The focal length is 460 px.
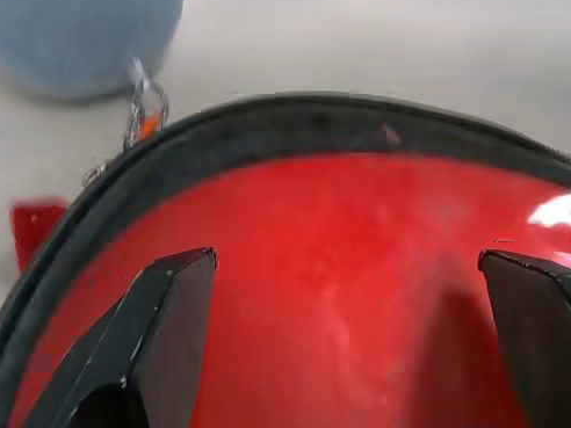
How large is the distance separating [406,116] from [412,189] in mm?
31

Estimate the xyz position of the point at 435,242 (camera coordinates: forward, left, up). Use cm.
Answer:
(12.3, -4.1, -0.8)

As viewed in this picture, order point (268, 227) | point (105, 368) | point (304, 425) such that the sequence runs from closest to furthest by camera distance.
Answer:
point (105, 368)
point (304, 425)
point (268, 227)

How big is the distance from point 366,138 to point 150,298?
3.84 inches

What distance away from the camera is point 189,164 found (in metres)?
0.135

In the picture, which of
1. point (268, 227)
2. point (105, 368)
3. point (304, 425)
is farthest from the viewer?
point (268, 227)

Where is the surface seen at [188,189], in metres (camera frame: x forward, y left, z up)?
(0.131, 0.027, 0.007)

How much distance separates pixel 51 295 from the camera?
0.102 metres

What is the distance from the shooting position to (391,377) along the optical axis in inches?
3.89

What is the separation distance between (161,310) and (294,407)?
0.139ft

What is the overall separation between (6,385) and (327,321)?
0.066m

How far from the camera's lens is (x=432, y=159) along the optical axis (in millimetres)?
143

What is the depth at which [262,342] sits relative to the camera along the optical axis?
0.104m

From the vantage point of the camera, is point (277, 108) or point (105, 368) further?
point (277, 108)

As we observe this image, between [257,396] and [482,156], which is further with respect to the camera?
[482,156]

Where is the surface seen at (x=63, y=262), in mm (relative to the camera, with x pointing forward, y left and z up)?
(106, 50, -11)

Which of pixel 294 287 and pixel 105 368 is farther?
pixel 294 287

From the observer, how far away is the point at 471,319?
0.343 feet

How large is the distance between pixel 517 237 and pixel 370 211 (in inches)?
1.61

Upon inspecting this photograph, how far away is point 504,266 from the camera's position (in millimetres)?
93

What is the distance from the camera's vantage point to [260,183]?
13.5 cm

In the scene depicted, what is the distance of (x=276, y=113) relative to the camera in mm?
147
